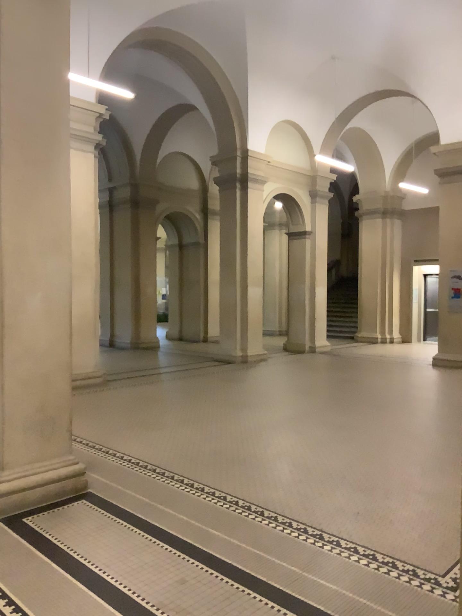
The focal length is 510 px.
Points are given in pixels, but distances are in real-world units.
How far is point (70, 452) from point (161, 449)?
979 mm

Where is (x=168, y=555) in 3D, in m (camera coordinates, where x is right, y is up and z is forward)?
(-0.36, -1.50, 3.03)

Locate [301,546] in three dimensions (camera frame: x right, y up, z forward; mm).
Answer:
(433, -1498, 3145)

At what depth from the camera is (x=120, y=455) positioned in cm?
475

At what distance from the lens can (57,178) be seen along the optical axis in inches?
155

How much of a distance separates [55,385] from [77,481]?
770mm

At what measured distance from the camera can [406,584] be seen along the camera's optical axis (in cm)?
273

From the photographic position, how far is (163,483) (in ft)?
13.7

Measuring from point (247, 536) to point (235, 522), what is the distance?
0.22 meters

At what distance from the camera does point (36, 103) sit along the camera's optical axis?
12.5ft

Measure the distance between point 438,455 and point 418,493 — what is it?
37.7 inches

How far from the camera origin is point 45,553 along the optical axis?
3.08m

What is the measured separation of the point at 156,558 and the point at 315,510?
1.24m

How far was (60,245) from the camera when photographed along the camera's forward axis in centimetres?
395

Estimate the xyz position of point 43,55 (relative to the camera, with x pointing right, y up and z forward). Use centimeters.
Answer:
(-140, 184, 386)

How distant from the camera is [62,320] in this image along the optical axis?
3984 mm

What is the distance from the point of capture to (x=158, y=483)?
13.7 feet
